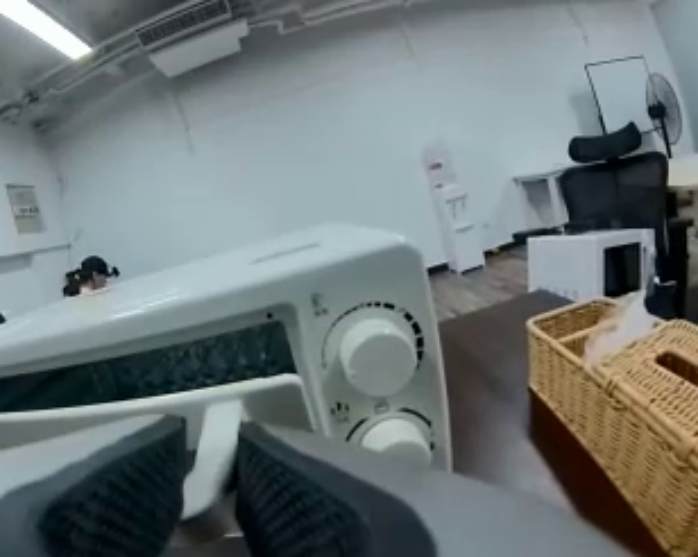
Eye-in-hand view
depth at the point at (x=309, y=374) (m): 0.19
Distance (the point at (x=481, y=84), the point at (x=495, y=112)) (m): 0.32
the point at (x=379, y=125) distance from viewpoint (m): 3.50
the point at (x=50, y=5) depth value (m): 1.58
